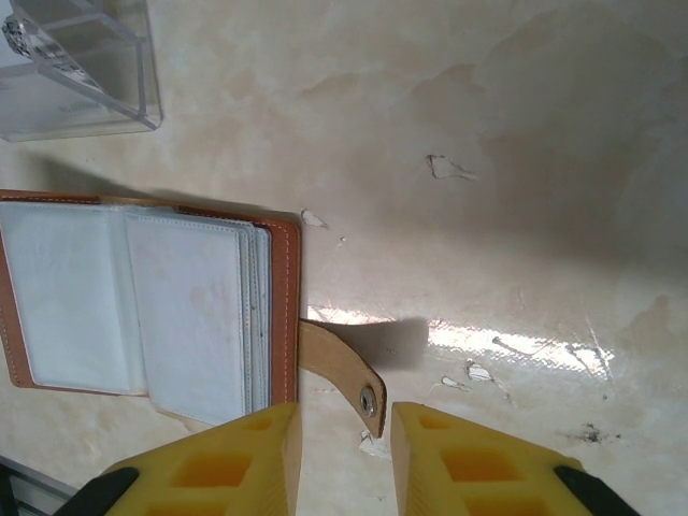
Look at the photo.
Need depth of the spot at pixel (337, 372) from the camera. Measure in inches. Approximately 6.5 inches.
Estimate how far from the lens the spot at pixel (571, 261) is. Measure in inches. Approximately 5.1 inches.
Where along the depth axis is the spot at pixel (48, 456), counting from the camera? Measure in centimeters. Approximately 28.6 centimeters.
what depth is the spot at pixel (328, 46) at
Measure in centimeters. Approximately 14.0 centimeters.
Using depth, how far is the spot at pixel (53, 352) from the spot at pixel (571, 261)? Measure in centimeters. Approximately 23.3 centimeters.
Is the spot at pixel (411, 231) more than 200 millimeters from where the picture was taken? No.
